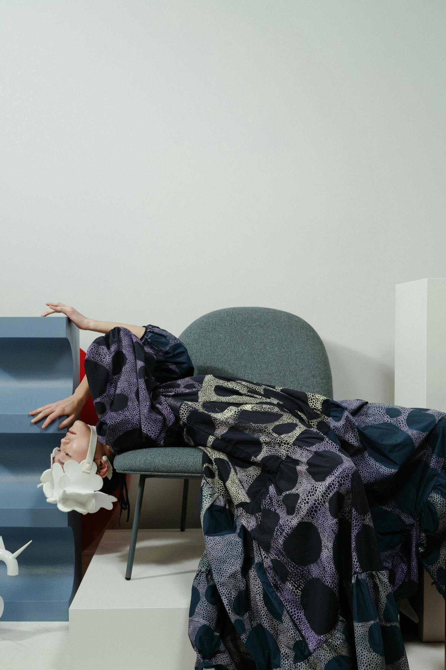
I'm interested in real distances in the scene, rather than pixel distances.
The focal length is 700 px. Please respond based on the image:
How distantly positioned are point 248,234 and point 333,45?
0.77 m

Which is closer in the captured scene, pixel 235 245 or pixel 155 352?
pixel 155 352

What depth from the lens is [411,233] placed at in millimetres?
2649

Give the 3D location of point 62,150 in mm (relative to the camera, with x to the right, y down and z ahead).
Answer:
(-580, -666, 2583)

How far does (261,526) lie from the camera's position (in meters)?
1.65

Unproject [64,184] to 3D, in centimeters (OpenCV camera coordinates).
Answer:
(-58, -55, 259)

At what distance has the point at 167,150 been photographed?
259cm

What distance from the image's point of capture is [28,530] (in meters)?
2.18

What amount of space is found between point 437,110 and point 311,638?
6.51ft

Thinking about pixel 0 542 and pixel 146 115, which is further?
pixel 146 115

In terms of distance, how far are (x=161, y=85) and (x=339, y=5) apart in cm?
72

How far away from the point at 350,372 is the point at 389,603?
1205 millimetres

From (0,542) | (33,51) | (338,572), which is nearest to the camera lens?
(338,572)

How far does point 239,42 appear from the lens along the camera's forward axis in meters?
2.60

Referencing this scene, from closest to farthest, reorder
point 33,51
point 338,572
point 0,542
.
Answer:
1. point 338,572
2. point 0,542
3. point 33,51

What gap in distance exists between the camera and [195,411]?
195cm

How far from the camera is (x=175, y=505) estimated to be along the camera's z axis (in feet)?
8.66

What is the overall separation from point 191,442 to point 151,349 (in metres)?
0.34

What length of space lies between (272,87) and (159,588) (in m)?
1.79

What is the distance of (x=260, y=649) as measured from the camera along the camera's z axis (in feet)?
5.11

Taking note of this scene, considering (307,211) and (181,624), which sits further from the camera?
(307,211)

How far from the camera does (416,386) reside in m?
2.09

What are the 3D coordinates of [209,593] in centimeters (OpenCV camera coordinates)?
(-3, 62, 166)
